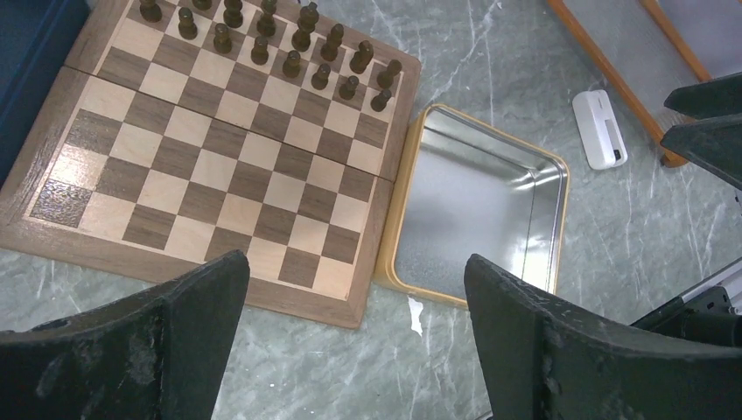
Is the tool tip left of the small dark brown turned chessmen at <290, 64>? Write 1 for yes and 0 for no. 0
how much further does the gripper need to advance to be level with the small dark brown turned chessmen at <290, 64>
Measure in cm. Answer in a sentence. The approach depth from the fingertips to the small dark brown turned chessmen at <290, 64> is about 23.5 cm.
